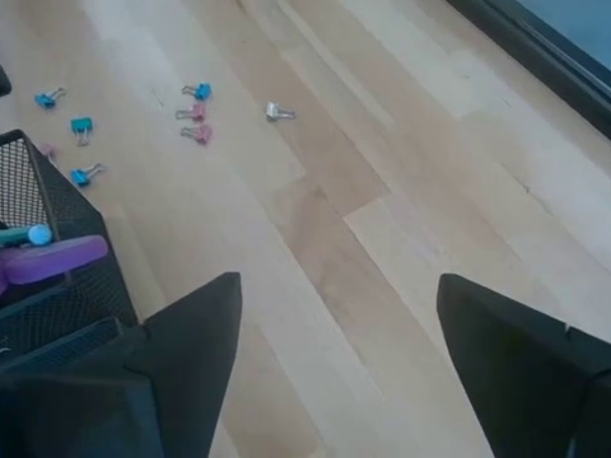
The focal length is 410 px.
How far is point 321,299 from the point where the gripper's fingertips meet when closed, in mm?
179

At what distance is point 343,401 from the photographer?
255mm

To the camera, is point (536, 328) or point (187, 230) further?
point (187, 230)

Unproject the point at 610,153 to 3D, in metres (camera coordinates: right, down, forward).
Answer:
(0.253, -0.063, 0.339)

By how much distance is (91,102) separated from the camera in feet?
1.215

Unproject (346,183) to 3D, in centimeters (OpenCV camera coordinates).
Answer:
(3.3, -3.5, 32.8)

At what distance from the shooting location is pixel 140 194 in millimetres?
326

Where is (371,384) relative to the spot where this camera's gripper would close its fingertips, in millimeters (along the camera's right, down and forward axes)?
(29, 79, 150)

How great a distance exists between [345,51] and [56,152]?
27.0 cm

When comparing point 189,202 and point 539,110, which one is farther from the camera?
point 539,110

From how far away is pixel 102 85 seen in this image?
37.9cm

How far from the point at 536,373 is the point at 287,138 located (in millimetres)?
303

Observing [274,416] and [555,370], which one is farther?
[274,416]

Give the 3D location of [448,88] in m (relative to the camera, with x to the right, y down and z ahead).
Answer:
(0.129, -0.127, 0.374)

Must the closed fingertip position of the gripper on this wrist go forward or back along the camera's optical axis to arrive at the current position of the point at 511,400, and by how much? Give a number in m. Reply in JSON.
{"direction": "back", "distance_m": 0.033}

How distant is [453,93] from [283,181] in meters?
0.176

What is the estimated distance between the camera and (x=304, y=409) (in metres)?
0.253

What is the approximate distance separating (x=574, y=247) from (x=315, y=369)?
208 millimetres

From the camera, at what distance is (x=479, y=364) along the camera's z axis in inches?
3.42

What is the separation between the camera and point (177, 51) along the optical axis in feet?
1.310

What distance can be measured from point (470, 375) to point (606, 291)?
26.0cm

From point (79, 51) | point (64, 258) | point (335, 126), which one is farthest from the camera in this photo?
point (79, 51)

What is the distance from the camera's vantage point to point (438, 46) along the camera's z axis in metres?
0.399

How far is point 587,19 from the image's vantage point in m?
1.656

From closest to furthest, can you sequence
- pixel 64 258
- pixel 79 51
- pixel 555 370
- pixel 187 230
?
1. pixel 555 370
2. pixel 64 258
3. pixel 187 230
4. pixel 79 51

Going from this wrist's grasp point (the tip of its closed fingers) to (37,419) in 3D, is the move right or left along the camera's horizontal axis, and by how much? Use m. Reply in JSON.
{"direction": "left", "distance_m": 0.036}

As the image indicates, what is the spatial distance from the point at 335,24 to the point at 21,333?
1.217 feet
